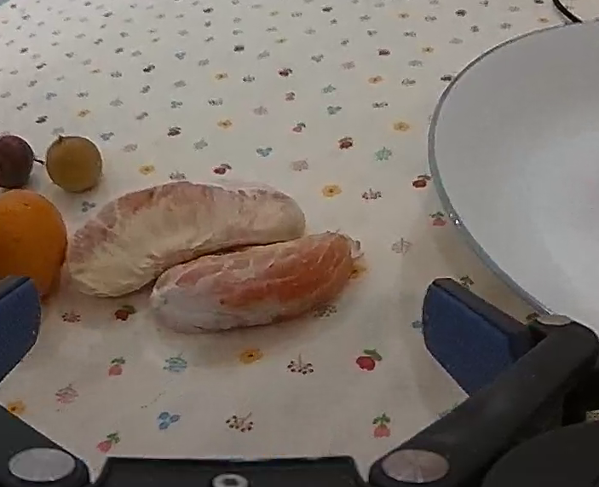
Operator: At which pixel can you see a white plate, and how far away, in cm?
Robot: <537, 113>, 25.0 centimetres
Operator: distance camera the pomelo segments at <213, 241>
Measure in cm.
Robot: That's 23.0 centimetres.
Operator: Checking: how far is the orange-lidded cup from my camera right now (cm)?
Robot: This photo doesn't show any orange-lidded cup.
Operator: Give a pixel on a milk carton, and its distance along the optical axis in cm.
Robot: I can't find the milk carton in this picture.
Operator: Work out which of the surface at <265, 324> and the surface at <269, 104> is closer to the camera.
Robot: The surface at <265, 324>, by the look of it.
